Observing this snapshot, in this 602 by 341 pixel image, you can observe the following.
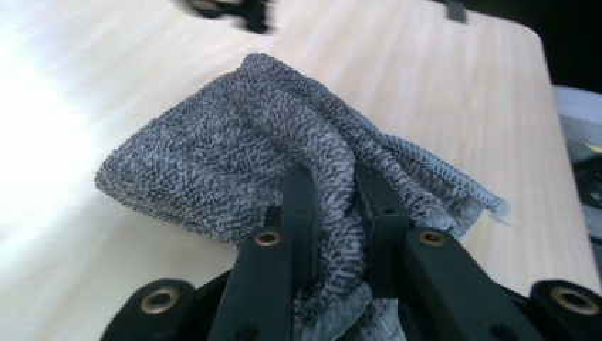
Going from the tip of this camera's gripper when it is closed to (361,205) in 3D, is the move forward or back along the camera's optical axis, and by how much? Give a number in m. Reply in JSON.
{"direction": "back", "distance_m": 0.028}

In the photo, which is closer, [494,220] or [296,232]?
[296,232]

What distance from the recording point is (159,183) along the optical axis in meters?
0.099

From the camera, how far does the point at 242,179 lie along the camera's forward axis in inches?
4.10

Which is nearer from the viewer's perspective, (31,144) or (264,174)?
(264,174)

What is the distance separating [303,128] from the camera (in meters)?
0.101

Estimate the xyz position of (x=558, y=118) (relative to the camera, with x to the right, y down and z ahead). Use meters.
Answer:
(0.197, -0.040, 0.233)

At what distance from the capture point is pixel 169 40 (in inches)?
9.75

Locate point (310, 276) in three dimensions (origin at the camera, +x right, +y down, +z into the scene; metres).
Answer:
(0.002, 0.026, 0.077)

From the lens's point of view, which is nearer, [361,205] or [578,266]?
[361,205]

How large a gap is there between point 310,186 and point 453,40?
286 millimetres

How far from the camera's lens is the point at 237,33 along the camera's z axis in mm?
264

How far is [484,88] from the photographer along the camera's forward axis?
0.818ft

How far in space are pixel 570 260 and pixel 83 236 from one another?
0.240 meters

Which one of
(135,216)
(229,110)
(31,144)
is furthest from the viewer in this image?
(31,144)

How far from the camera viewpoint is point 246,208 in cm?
9.8

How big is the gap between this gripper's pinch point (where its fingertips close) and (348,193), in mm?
25

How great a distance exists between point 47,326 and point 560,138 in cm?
31.0

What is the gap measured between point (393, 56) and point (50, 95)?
257mm

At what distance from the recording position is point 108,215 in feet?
0.488

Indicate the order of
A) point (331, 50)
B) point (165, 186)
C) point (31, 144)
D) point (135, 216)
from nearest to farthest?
1. point (165, 186)
2. point (135, 216)
3. point (31, 144)
4. point (331, 50)

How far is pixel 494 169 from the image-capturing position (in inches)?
7.58

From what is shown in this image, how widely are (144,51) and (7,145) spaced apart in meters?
0.110

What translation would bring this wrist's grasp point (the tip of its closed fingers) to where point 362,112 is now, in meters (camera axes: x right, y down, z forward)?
(0.033, -0.048, 0.101)

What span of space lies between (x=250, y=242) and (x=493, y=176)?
178 mm

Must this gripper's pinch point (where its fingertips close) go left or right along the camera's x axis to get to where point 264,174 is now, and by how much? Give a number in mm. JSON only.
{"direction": "left", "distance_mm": 22}

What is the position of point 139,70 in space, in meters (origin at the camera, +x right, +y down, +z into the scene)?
(-0.116, -0.072, 0.220)
